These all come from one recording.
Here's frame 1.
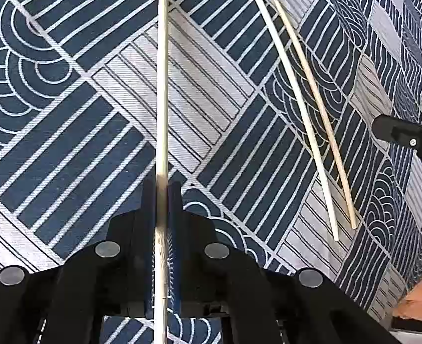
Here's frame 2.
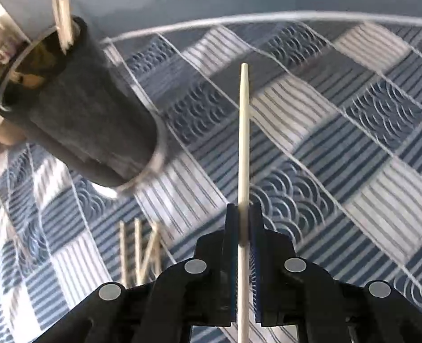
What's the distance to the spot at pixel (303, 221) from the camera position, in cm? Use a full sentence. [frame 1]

Seen from the camera, the spot at pixel (303, 221) lies at a depth of 20cm.

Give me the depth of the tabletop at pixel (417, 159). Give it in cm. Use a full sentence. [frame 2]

The tabletop at pixel (417, 159) sits 21cm from the camera.

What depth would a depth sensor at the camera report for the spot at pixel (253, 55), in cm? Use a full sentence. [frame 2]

Along the camera's viewing axis, the spot at pixel (253, 55) is 32cm out.

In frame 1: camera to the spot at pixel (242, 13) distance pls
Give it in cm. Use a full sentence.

The estimated depth of the spot at pixel (242, 13) from the camera is 19cm.

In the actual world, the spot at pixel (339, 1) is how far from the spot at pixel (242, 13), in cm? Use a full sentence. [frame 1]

The real-world distance between the spot at pixel (339, 1) and the spot at pixel (242, 13) is approximately 16cm.

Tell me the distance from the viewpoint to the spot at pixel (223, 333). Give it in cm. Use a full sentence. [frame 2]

The depth of the spot at pixel (223, 333) is 21cm.

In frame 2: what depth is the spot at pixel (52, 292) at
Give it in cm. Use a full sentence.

Relative to the camera, the spot at pixel (52, 292) sits at a depth of 28cm.

